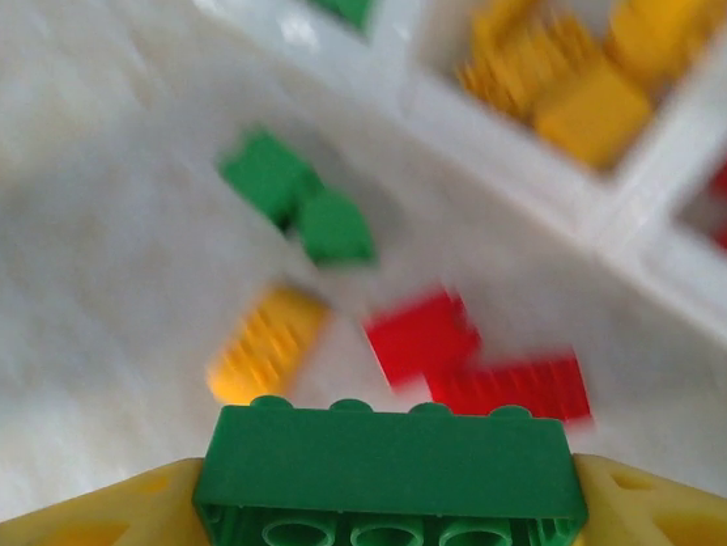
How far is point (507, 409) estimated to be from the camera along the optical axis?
98 millimetres

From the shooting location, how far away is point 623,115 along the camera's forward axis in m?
0.217

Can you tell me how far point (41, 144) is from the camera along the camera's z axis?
0.303 meters

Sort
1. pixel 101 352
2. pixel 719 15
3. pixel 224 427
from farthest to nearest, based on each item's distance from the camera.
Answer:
pixel 101 352, pixel 719 15, pixel 224 427

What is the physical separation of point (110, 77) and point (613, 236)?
0.287 m

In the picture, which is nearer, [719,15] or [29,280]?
[719,15]

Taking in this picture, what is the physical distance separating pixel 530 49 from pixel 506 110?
0.105ft

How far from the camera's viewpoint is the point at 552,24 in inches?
9.76

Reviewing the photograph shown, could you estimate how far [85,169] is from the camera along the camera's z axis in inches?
11.59

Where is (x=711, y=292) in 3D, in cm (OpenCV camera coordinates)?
(13.4, 0.7, 19.1)

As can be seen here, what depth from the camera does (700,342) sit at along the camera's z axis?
22.3 centimetres

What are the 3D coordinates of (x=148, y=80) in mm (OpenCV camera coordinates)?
(-124, -111, 304)

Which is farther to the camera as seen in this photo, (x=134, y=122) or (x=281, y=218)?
(x=134, y=122)

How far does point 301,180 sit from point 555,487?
183mm

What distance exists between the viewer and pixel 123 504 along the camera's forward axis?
0.241 ft

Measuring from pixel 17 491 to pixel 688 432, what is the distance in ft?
1.039

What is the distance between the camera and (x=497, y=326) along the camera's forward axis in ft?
0.783

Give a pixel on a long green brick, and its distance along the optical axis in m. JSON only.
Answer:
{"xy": [387, 461], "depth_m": 0.086}
